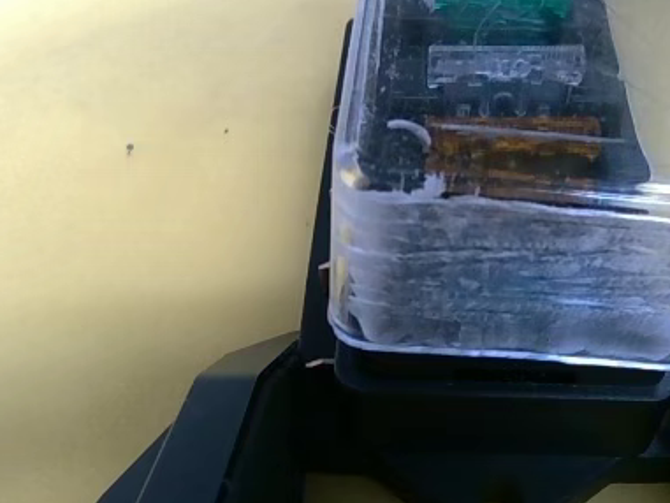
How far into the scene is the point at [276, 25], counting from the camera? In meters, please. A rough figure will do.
The point at [276, 25] sits about 0.17 meters away.

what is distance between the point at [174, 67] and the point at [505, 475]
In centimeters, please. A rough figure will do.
Straight line: 12 centimeters.

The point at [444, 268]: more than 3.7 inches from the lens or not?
no

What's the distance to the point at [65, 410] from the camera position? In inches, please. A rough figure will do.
About 4 inches.

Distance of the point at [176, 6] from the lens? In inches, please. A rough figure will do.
7 inches from the camera.

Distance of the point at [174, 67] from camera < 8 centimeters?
no

